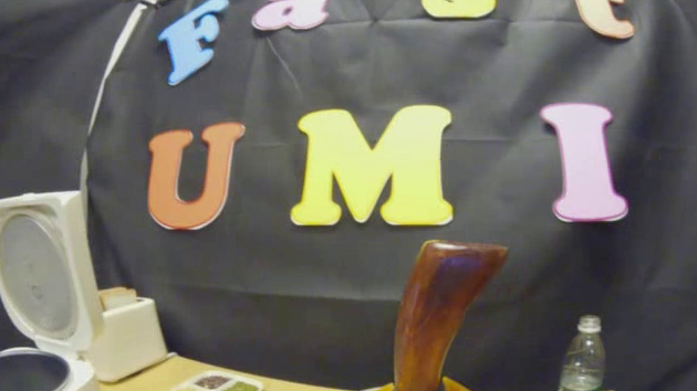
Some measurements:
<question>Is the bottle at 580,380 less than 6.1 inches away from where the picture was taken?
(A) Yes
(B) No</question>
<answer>B</answer>
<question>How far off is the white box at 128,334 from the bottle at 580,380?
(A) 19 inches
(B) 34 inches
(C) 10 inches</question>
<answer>B</answer>
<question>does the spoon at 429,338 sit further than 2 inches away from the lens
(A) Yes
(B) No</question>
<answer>A</answer>
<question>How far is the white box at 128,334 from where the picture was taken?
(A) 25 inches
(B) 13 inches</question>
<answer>A</answer>
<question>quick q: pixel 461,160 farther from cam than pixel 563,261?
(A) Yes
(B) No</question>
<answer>A</answer>
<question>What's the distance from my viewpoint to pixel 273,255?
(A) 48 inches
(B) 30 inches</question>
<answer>B</answer>
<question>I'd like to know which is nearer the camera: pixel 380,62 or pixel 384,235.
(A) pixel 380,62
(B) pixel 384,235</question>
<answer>B</answer>
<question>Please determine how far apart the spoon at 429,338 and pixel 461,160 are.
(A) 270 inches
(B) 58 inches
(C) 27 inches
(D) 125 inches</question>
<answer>C</answer>
